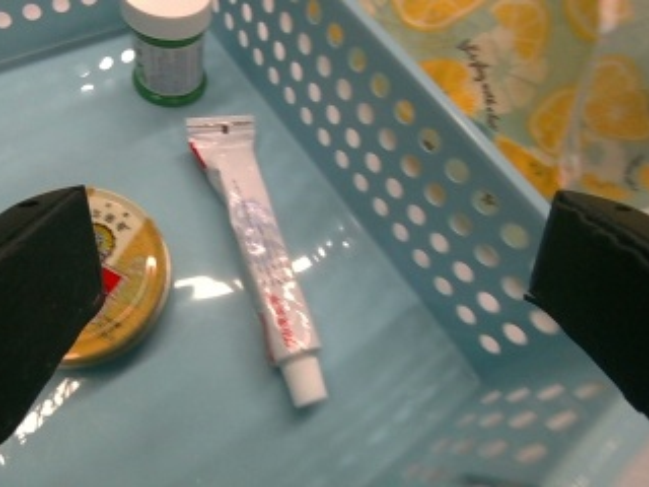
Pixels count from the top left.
The round yellow tin at pixel 120,274 sits 0.162 m from the camera.
Of the small white-capped bottle at pixel 165,45 and pixel 532,238, the one nearer the lens is pixel 532,238.
The depth of the white tube at pixel 258,256 is 0.182 m.
Looking at pixel 615,246 and pixel 266,325, what sits nearer the lens is pixel 615,246.
Of pixel 37,390 and pixel 463,250, the camera is farther from pixel 463,250.
Looking at pixel 11,352 and pixel 179,427, the one further back is pixel 179,427.
The Euclidean distance from the small white-capped bottle at pixel 165,45 to the white tube at pixel 258,256 measures 0.107 m.
The round yellow tin at pixel 120,274 and pixel 266,325 sit about 0.059 m from each other.
